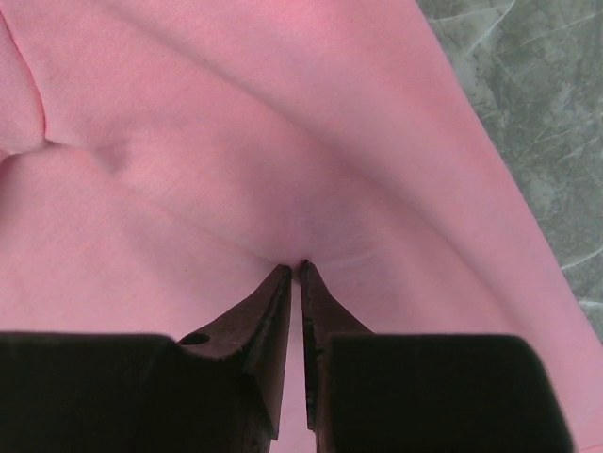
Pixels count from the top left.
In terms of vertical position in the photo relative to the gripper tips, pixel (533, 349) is further down.
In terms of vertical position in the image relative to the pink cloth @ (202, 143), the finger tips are further down.
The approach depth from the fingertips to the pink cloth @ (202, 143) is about 1 cm.
